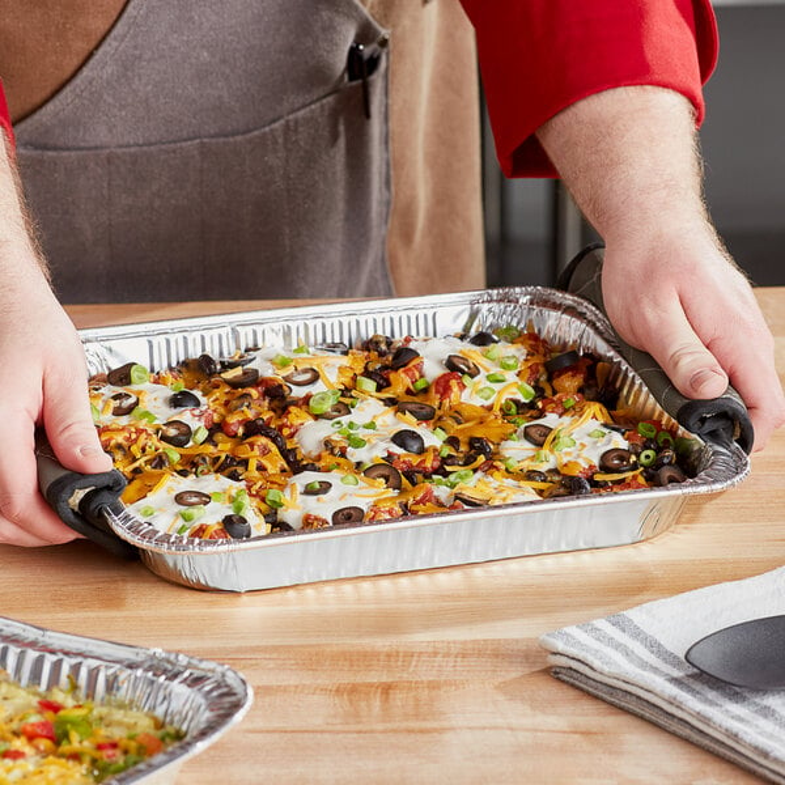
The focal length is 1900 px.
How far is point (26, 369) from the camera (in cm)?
94.0
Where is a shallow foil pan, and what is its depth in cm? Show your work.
Location: (406, 533)
Opposite edges: (92, 370), (746, 459)
Apparent size = √((746 − 92)² + (459 − 370)²) = 660 px
Real size ≈ 32.5 cm
Distance from the camera = focal length × real size / apparent size = 1900 × 32.5 / 660 = 93.6 cm
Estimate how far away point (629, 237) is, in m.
1.081
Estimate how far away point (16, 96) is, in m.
1.283
